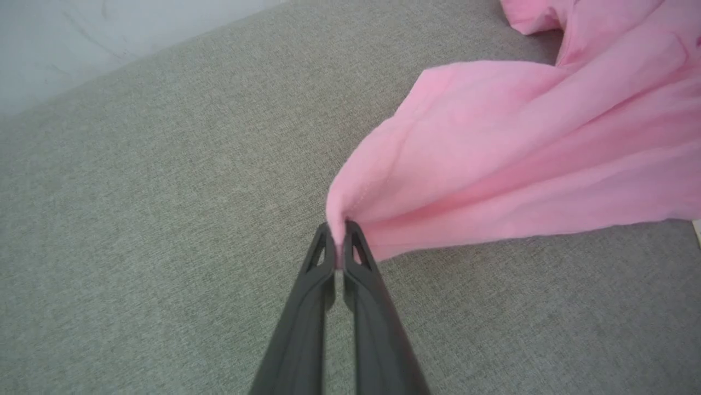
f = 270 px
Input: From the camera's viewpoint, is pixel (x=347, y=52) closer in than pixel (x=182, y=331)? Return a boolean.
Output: False
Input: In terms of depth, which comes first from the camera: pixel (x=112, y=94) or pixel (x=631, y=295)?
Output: The closer one is pixel (x=631, y=295).
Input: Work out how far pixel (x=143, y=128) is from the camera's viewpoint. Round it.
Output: The depth is 20 cm.
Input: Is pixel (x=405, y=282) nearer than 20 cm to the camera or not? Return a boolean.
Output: True
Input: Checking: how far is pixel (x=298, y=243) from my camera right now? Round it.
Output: Close to 16 cm.
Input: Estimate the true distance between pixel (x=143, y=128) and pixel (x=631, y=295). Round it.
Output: The distance is about 34 cm.
